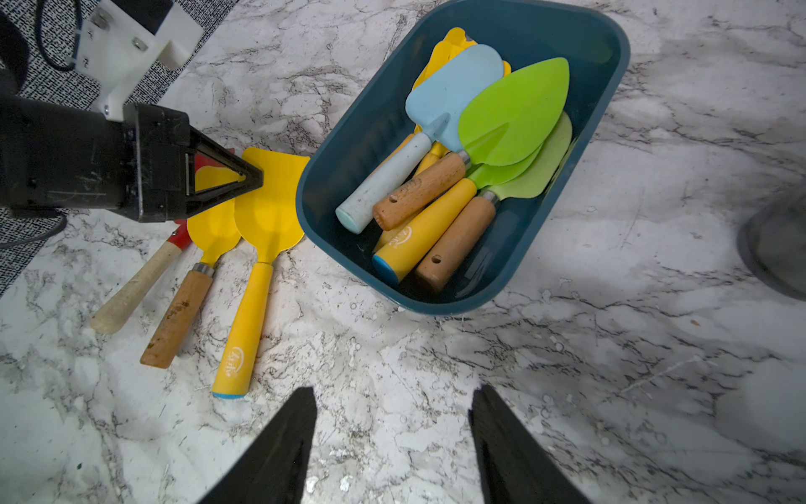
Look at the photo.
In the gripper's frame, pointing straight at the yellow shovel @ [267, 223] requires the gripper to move down.
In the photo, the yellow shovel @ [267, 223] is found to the left of the gripper.
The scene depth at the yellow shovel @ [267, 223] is 28.2 cm.
